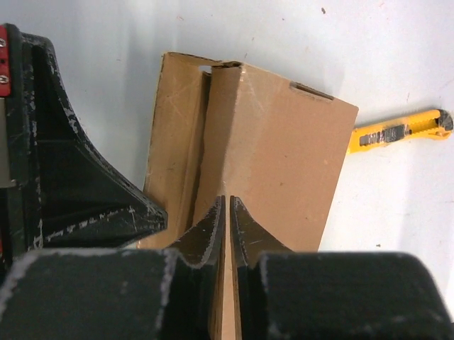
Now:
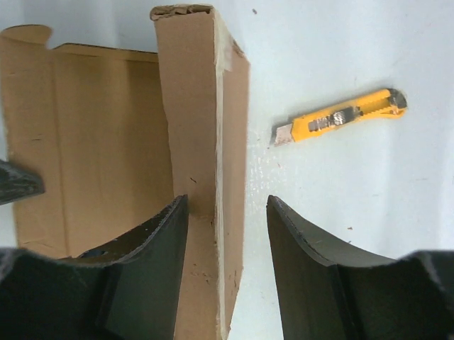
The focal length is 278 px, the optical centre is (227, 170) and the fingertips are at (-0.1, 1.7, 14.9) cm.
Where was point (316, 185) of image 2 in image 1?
[355, 200]
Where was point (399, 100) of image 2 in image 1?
[446, 122]
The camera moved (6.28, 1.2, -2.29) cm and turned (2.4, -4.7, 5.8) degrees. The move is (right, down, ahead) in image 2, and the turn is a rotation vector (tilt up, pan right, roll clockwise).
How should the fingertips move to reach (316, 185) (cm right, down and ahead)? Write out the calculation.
In image 1: (355, 200)
Lens distortion: small
Corrected for the turn = (355, 200) rotated by (-2.4, 4.7, -5.8) degrees = (388, 198)
Shift in x = 388 − 316 = 72 px
Pixels from centre = 388 − 227 = 161 px
Depth = (focal length × move right − pixels from centre × move ahead) / shift = (278 × 6.28 − 161 × (-2.29)) / 72 = (1745.84 − (-368.69)) / 72 = 2114.53 / 72 = 29.4 cm
Right of the camera = (x − centre x) × depth / focal length = (316 − 227) × 29.4 / 278 = 9.4 cm
Down from the camera = (y − centre y) × depth / focal length = (185 − 170) × 29.4 / 278 = 1.6 cm
Offset = (right, down, depth) − fingertips = (9.4, 1.6, 29.4) − (-0.1, 1.7, 14.9) = (9.5, -0.1, 14.5) cm
Would the fingertips close on that exact spot? no
